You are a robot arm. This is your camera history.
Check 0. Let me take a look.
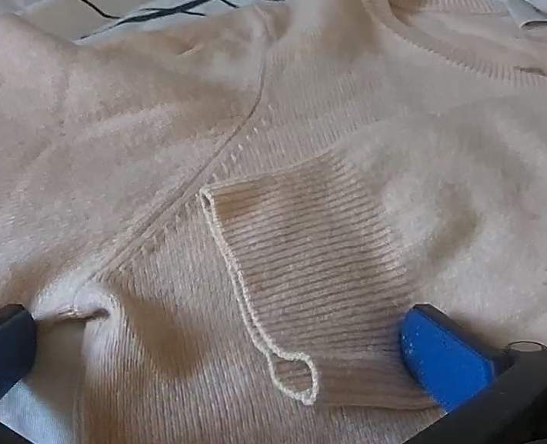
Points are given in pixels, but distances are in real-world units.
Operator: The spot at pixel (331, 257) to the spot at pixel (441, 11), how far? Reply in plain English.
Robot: The segment joining the spot at pixel (331, 257) and the spot at pixel (441, 11) has a length of 16.9 cm.
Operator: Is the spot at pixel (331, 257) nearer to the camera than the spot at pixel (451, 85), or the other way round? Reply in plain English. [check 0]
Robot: Between the spot at pixel (451, 85) and the spot at pixel (331, 257), the one that comes first in depth is the spot at pixel (331, 257).
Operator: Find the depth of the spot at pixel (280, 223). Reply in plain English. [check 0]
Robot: The camera is separated from the spot at pixel (280, 223) by 15.2 cm.
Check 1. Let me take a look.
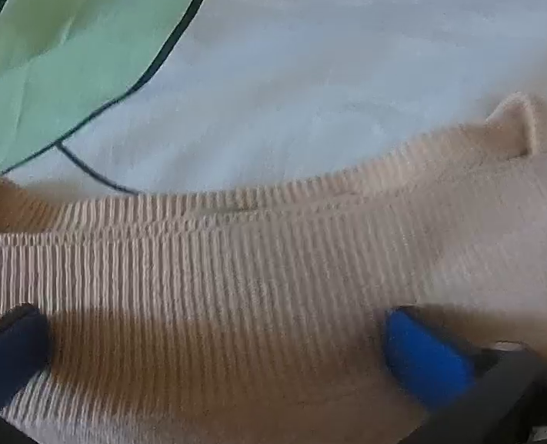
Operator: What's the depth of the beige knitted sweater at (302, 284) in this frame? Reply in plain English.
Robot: The distance between the lens and the beige knitted sweater at (302, 284) is 14.2 cm.
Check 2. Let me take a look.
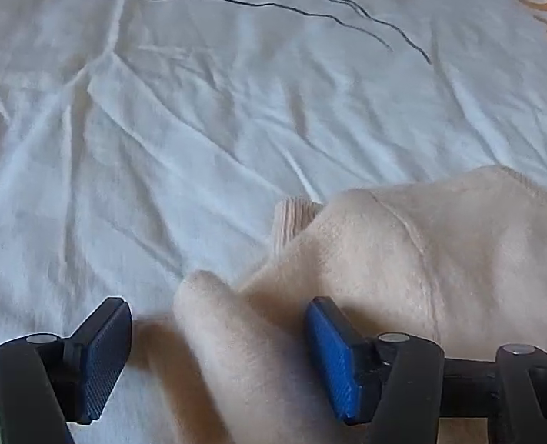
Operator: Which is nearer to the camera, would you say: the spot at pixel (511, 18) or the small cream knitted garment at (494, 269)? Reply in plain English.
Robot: Of the spot at pixel (511, 18) and the small cream knitted garment at (494, 269), the lower depth value goes to the small cream knitted garment at (494, 269).
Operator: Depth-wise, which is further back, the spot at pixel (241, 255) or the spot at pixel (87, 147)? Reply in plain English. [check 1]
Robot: Between the spot at pixel (87, 147) and the spot at pixel (241, 255), the one that lies farther from the camera is the spot at pixel (87, 147).
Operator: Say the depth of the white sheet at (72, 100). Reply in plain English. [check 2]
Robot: The distance between the lens and the white sheet at (72, 100) is 19.8 cm.
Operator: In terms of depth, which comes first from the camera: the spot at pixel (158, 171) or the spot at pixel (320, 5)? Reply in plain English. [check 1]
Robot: Measured from the camera, the closer of the spot at pixel (158, 171) and the spot at pixel (320, 5) is the spot at pixel (158, 171).
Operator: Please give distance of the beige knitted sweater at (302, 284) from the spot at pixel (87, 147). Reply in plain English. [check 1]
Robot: From the beige knitted sweater at (302, 284) to the spot at pixel (87, 147) it is 8.7 cm.
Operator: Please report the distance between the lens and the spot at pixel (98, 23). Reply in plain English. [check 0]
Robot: Along the camera's viewing axis, the spot at pixel (98, 23) is 24.2 cm out.
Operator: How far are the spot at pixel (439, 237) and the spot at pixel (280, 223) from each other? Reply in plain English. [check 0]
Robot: distance from the spot at pixel (439, 237) to the spot at pixel (280, 223) is roughly 4.4 cm
